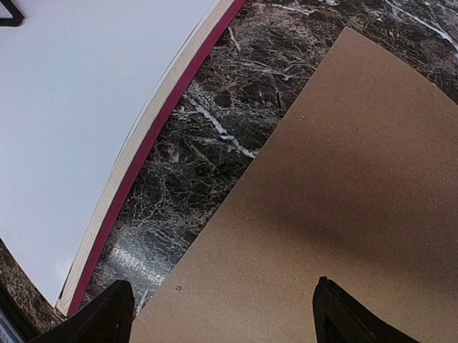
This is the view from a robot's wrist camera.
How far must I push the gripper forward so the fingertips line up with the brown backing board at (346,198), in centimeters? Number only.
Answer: 8.8
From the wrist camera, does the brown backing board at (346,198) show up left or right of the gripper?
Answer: right
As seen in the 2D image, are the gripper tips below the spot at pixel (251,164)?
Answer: yes
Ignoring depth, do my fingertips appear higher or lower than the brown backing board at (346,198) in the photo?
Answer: lower
